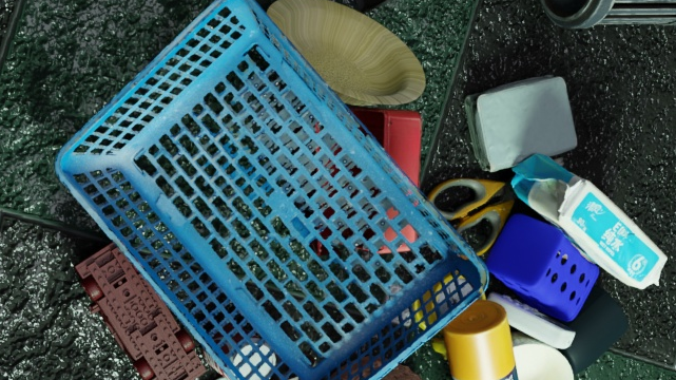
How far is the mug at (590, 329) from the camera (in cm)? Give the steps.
Edges: (617, 301), (566, 358)
Actual span parallel to the image plane ≈ 9.9 cm
Span in pixels = √((617 - 566)² + (358 - 301)²) = 76 px
Focal length ≈ 970 px
Depth = focal length × actual span / span in pixels = 970 × 9.9 / 76 = 126.4 cm
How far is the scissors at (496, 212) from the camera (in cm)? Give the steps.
Edges: (561, 163), (476, 254)
Actual span parallel to the image plane ≈ 15.5 cm
Span in pixels = √((561 - 476)² + (254 - 163)²) = 125 px
Depth = focal length × actual span / span in pixels = 970 × 15.5 / 125 = 120.3 cm
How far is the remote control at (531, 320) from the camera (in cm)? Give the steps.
Edges: (488, 299), (571, 344)
Actual span parallel to the image plane ≈ 11.6 cm
Span in pixels = √((571 - 488)² + (344 - 299)²) = 94 px
Depth = focal length × actual span / span in pixels = 970 × 11.6 / 94 = 119.7 cm
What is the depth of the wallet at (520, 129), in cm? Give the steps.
Edges: (470, 135), (571, 109)
Actual span parallel to the image plane ≈ 12.8 cm
Span in pixels = √((571 - 470)² + (135 - 109)²) = 104 px
Depth = focal length × actual span / span in pixels = 970 × 12.8 / 104 = 119.4 cm
